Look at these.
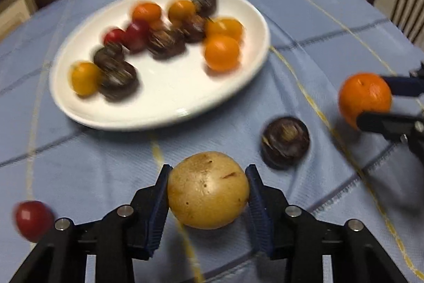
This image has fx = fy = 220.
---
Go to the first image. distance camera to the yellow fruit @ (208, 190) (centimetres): 9.2
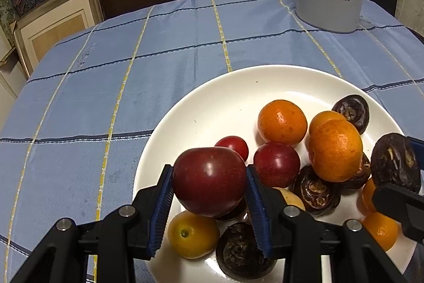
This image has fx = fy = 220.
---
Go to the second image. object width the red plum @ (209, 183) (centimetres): 3.7
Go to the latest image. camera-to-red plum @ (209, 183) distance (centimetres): 9.7
